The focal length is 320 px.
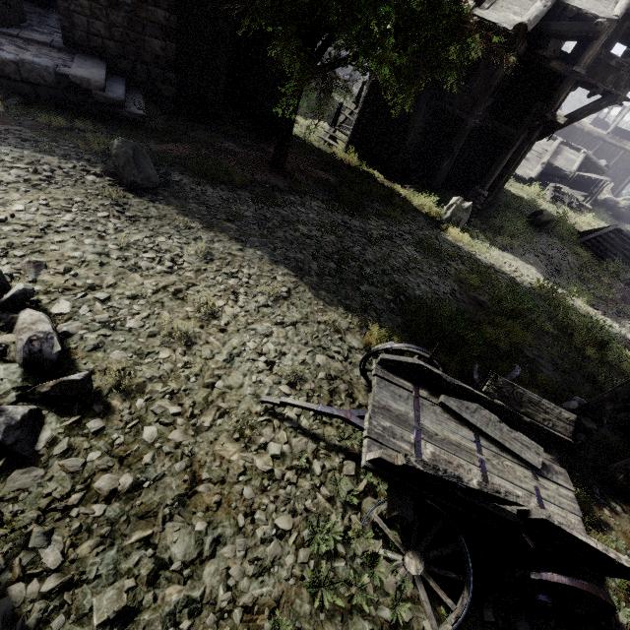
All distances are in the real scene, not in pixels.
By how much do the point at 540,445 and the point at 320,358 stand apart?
11.2 ft

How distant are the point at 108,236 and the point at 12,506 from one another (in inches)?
176

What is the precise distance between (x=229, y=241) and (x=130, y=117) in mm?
7190

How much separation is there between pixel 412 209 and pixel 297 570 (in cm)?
1382

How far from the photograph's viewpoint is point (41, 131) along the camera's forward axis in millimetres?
7984

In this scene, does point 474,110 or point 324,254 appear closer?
point 324,254

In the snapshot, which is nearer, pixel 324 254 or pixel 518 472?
pixel 518 472

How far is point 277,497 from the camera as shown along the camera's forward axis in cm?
339

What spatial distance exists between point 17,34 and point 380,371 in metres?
14.8

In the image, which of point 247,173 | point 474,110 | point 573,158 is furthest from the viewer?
point 573,158

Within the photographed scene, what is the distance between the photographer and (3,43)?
9.07 m

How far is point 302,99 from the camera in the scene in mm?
24938

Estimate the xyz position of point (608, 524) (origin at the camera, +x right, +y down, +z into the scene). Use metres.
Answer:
(4.59, 3.27, 4.93)

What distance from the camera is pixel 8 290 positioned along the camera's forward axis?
3.96m

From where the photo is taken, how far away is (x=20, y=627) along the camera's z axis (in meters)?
2.16

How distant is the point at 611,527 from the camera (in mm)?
4895

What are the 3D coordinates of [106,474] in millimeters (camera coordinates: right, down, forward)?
(-1966, 1511, 2975)

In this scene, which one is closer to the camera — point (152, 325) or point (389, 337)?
point (152, 325)

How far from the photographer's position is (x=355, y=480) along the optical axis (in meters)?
3.87

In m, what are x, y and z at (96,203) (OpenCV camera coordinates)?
(-4.38, -2.24, 6.32)

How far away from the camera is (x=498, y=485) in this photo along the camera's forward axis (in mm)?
3678

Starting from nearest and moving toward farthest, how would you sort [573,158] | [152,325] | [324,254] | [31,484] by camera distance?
[31,484], [152,325], [324,254], [573,158]

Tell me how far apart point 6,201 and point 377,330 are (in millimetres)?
6936
